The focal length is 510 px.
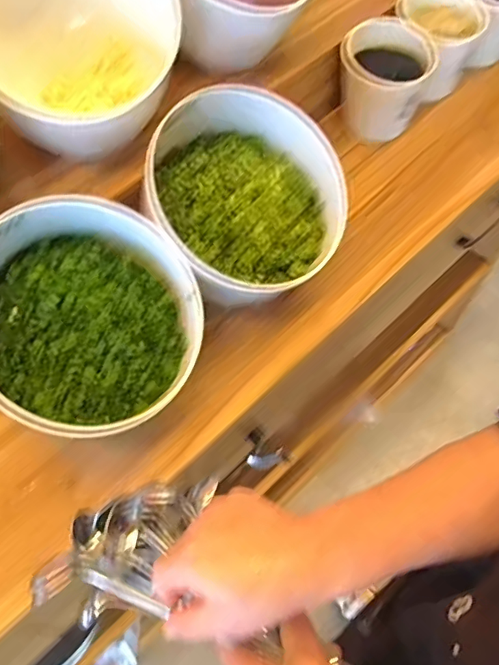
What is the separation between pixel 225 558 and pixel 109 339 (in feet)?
0.878

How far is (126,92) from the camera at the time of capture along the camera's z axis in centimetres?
64.3

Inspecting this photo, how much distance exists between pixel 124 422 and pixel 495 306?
1422 millimetres

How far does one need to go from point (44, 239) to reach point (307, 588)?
40.8 centimetres

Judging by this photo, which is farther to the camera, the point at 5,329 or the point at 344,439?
the point at 344,439

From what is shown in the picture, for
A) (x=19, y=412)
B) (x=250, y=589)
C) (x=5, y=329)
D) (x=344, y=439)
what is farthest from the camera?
(x=344, y=439)

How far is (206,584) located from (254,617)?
3.2cm

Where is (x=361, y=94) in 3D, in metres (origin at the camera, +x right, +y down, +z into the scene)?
(0.146, -0.308, 0.729)

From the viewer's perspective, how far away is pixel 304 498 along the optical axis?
1.263 meters

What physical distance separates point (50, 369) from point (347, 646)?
1.162 feet

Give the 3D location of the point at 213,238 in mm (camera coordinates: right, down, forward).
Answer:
(-39, -97, 560)

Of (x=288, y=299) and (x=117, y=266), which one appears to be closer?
(x=117, y=266)

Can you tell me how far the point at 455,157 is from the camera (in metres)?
0.815

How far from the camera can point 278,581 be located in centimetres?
26.5

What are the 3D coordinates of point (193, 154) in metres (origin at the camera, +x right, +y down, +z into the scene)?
(-0.064, -0.193, 0.597)

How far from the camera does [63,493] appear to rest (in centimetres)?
51.3

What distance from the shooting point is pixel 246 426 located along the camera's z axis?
25.44 inches

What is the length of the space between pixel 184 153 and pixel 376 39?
33.3 centimetres

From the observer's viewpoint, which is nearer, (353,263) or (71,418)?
(71,418)

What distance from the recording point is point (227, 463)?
63.0 cm

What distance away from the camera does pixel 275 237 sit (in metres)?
0.575

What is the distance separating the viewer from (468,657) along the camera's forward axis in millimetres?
199

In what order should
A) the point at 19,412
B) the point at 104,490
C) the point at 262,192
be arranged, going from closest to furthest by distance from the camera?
the point at 19,412 < the point at 104,490 < the point at 262,192
